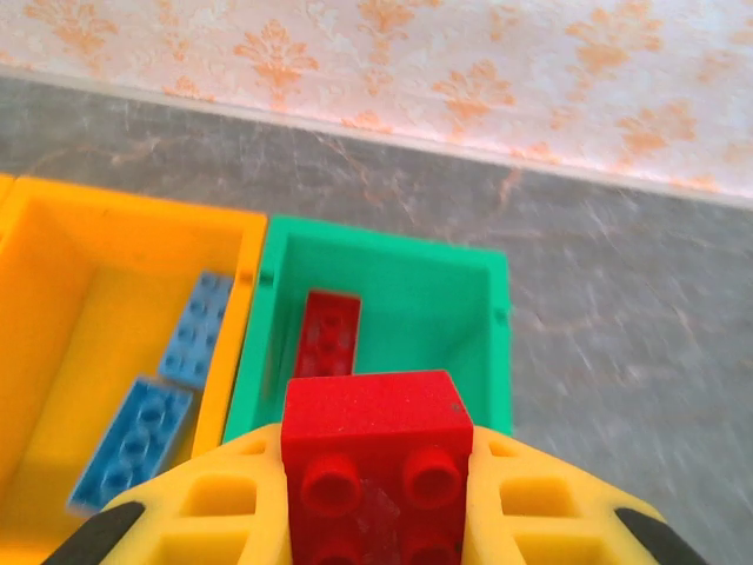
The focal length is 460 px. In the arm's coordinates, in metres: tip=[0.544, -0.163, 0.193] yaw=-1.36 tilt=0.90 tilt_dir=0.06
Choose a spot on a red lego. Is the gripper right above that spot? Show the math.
Red lego: at (377, 430)
Where the gripper would land: (376, 455)
Gap right in the picture ~ -0.004 m
Gap up in the picture ~ 0.002 m
Picture right, in the arm's axes = (cos(yaw), sin(yaw)) = (cos(-1.36), sin(-1.36)) = (0.209, -0.978)
Picture up, in the arm's axes = (-sin(yaw), cos(yaw)) = (0.978, 0.209)
Move = gap right * picture right + gap up * picture up = -0.004 * (0.209, -0.978) + 0.002 * (0.978, 0.209) = (0.001, 0.004) m
New position = tip + move = (0.544, -0.163) + (0.001, 0.004) = (0.545, -0.159) m
Length of the move = sqrt(0.001**2 + 0.004**2) = 0.004 m
Lined up (within 0.02 m)? 0.004 < 0.02, so yes
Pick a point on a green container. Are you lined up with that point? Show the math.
Green container: at (382, 250)
Where the gripper would land: (376, 455)
Gap right in the picture ~ 0.021 m
Gap up in the picture ~ 0.103 m
Picture right, in the arm's axes = (cos(yaw), sin(yaw)) = (cos(-1.36), sin(-1.36)) = (0.209, -0.978)
Picture up, in the arm's axes = (-sin(yaw), cos(yaw)) = (0.978, 0.209)
Move = gap right * picture right + gap up * picture up = 0.021 * (0.209, -0.978) + 0.103 * (0.978, 0.209) = (0.105, 0.001) m
New position = tip + move = (0.544, -0.163) + (0.105, 0.001) = (0.649, -0.162) m
Length of the move = sqrt(0.105**2 + 0.001**2) = 0.105 m
Lined up (within 0.02 m)? 0.105 >= 0.02, so no
